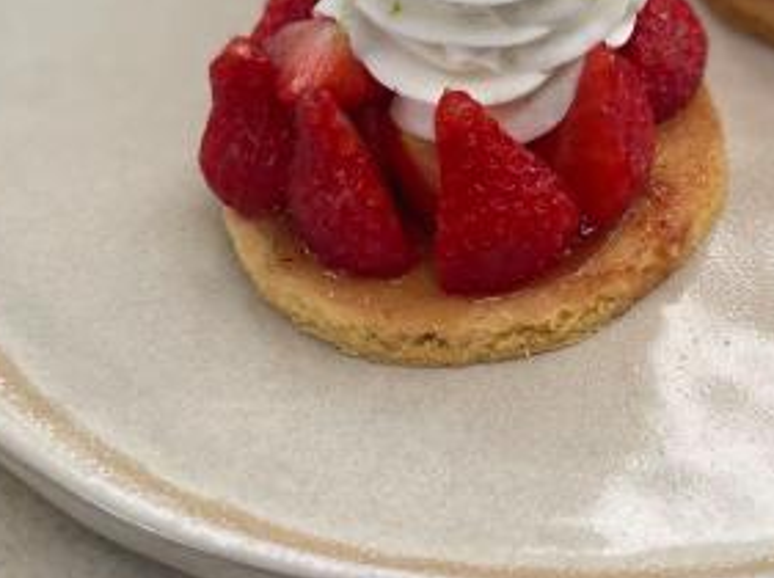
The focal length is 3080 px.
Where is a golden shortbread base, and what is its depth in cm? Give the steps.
Position in the image: (505, 315)
Edge pixels: (290, 320), (714, 216)
Size in pixels = √((714 − 290)² + (320 − 216)²) = 437 px
Real size ≈ 6.7 cm
Distance = focal length × real size ÷ size in pixels = 3080 × 6.7 ÷ 437 = 47.2 cm
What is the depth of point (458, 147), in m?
0.463
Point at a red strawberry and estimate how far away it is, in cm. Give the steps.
Position in the image: (494, 205)
Edge pixels: (458, 92), (519, 284)
Size in pixels = √((519 − 458)² + (284 − 92)²) = 201 px
Real size ≈ 3.1 cm
Distance = focal length × real size ÷ size in pixels = 3080 × 3.1 ÷ 201 = 47.5 cm
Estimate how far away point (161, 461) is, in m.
0.450
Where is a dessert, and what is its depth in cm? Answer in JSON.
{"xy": [469, 89], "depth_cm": 47.2}
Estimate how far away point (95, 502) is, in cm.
43.6
